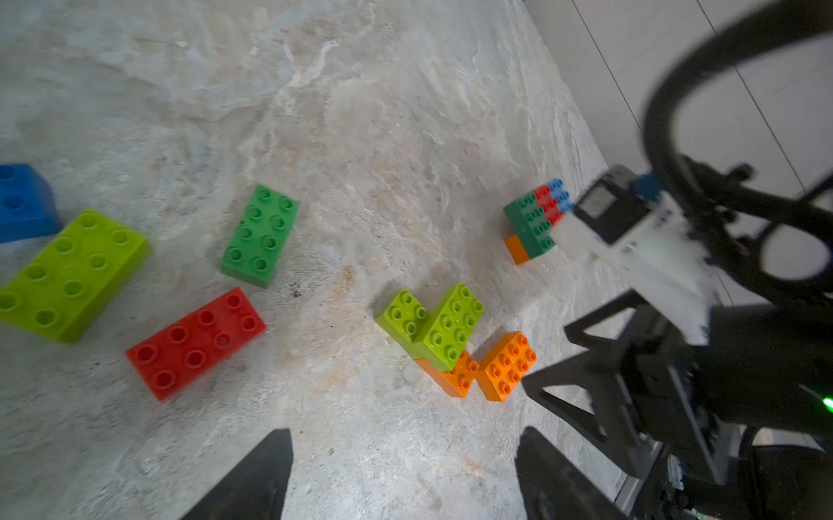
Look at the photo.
1. Which way is the green brick at (261,235), left or right of the gripper jaws?
left
2. Distance between end-effector fingertips and the red brick at (196,343)? Give it in inches. A rough figure will do.
6
3. Which way is the lime brick at (74,274) from the hand, and how far along each of the hand's axes? Give it in inches. A rough figure will do. Count left and up and forward as positive.
(+7, +1, +3)
4. How deep is the green brick at (261,235) relative to the fingertips, in the gripper's pointing direction? Give it in inches. A rough figure will do.
5
